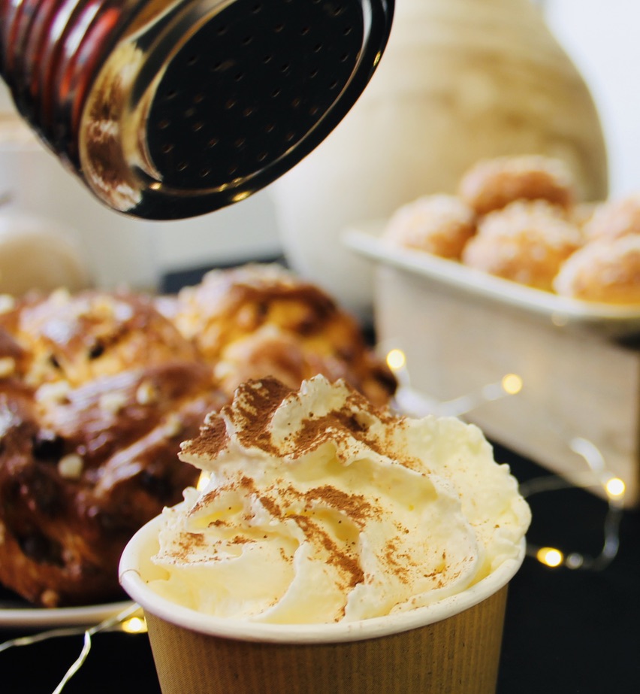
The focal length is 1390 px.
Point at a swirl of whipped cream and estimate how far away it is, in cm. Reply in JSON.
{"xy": [334, 508], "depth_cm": 29.9}
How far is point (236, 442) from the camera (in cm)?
30.3
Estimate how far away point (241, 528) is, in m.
0.301
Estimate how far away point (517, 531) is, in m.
0.301
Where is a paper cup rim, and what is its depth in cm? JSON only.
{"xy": [299, 630], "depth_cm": 27.6}
